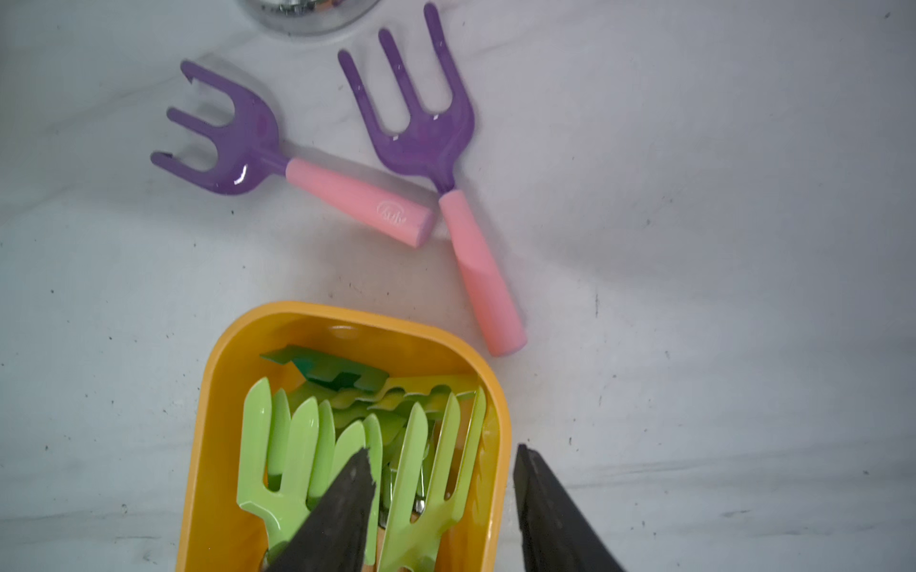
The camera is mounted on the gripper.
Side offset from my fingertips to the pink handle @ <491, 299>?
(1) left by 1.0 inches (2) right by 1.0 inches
(2) right by 1.0 inches

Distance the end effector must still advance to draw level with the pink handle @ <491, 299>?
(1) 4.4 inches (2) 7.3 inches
(1) 4.4 inches

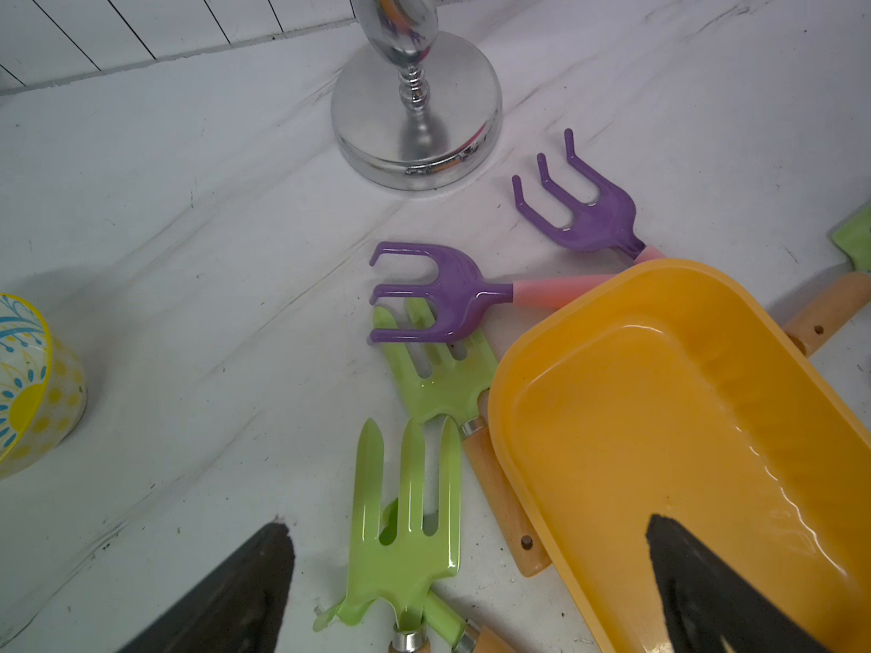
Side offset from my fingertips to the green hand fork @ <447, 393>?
Left by 0.3 inches.

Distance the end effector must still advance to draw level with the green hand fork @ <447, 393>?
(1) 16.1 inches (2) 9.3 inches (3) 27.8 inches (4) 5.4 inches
(4) 5.4 inches

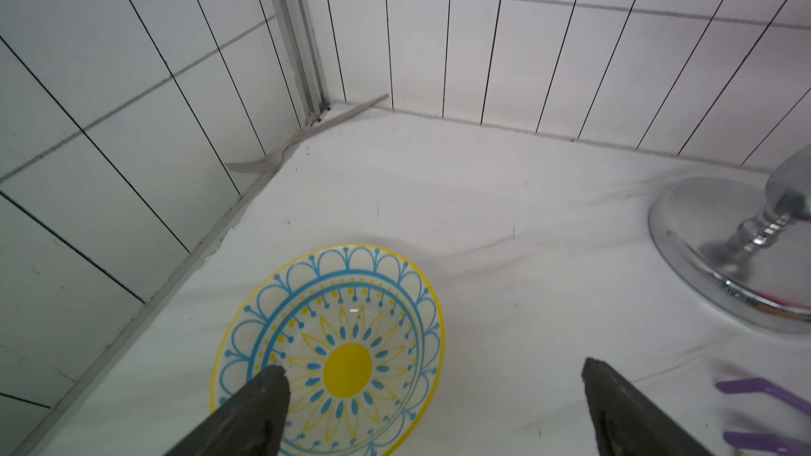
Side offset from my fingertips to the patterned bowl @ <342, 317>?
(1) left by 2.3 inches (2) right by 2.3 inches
(1) left by 2.3 inches

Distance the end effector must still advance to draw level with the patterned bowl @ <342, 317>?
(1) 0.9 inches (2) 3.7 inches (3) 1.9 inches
(2) 3.7 inches

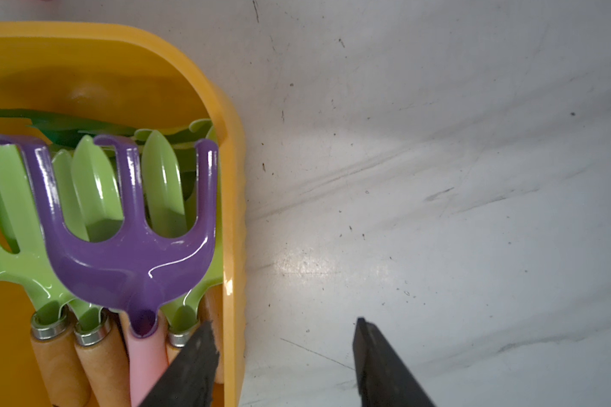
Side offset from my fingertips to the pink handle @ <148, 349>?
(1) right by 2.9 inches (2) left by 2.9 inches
(2) left by 2.9 inches

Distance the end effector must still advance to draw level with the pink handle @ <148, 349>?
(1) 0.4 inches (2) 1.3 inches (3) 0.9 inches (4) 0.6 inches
(2) 1.3 inches

